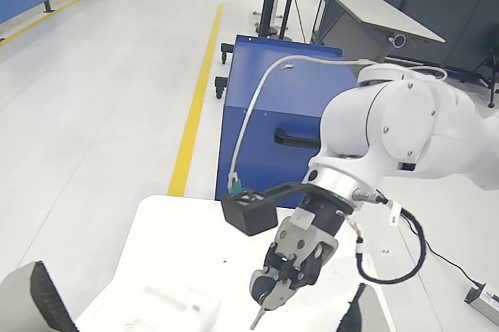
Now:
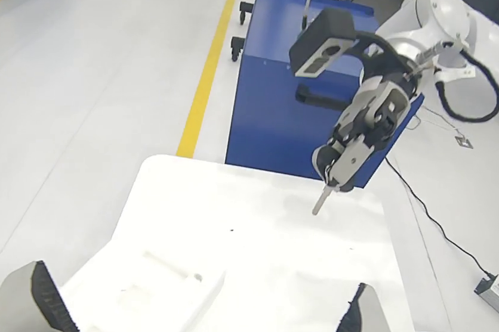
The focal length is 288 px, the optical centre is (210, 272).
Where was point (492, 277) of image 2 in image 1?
[480, 286]
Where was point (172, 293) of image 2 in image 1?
[173, 324]
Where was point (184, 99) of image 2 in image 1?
[173, 136]
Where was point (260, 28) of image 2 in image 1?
[240, 74]
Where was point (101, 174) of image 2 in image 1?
[98, 211]
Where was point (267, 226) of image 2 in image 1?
[256, 255]
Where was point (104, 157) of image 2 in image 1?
[101, 195]
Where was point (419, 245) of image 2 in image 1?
[406, 260]
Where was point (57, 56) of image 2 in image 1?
[52, 102]
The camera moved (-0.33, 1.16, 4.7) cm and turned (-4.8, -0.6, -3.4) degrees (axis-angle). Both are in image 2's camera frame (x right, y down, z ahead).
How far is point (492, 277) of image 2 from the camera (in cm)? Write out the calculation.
In image 1: (480, 286)
Lens distortion: too large to triangulate
Estimated depth ≈ 134.5 cm
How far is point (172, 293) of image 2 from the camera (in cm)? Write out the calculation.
In image 1: (173, 324)
Lens distortion: small
With the camera's turn undone = (173, 324) rotated by (4.8, 0.6, 3.4) degrees = (174, 297)
Shift in y = 297 − 293 = 4 px, too small to triangulate
Estimated depth ≈ 48.1 cm
